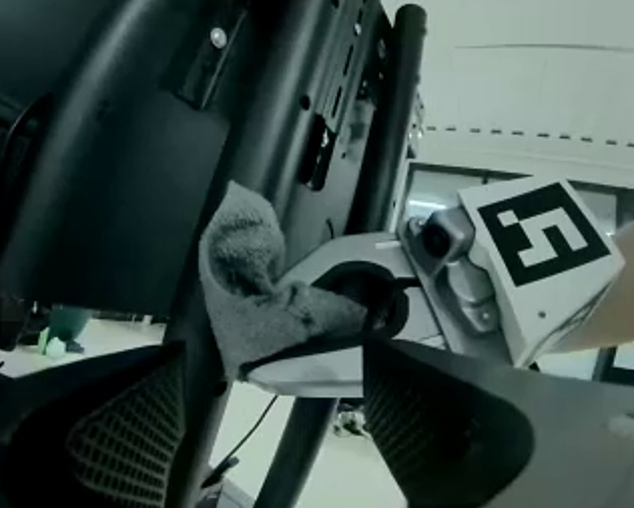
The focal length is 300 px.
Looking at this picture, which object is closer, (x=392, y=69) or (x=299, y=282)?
(x=299, y=282)

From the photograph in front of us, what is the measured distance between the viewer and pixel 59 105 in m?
0.144

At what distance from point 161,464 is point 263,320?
7.5 cm

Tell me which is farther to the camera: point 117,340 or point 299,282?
point 117,340

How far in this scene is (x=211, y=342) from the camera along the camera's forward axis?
0.155m

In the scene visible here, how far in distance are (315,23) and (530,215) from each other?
18.1 cm

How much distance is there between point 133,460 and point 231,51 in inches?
11.52

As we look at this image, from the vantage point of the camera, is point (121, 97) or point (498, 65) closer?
point (121, 97)

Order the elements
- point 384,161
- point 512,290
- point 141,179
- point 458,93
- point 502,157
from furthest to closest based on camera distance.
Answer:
point 502,157, point 458,93, point 384,161, point 141,179, point 512,290

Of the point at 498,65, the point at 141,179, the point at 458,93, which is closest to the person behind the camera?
the point at 141,179

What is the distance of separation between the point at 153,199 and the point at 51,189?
0.254ft

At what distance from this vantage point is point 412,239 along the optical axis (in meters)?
0.181

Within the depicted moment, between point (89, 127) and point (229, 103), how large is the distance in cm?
12.9

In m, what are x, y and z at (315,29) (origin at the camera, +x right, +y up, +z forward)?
(0.003, 0.153, 0.173)

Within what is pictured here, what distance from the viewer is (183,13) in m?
0.184

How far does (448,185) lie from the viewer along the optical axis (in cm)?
373.4

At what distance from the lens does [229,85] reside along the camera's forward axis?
0.791 feet

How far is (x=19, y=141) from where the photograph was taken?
0.138 meters

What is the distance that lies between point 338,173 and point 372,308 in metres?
0.297

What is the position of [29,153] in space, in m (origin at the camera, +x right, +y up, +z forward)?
(-0.190, 0.060, 0.141)

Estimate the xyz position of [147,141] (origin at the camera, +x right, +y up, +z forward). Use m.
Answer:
(-0.128, 0.083, 0.196)

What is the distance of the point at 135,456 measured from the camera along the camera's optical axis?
0.220 ft

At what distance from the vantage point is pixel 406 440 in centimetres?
7.8
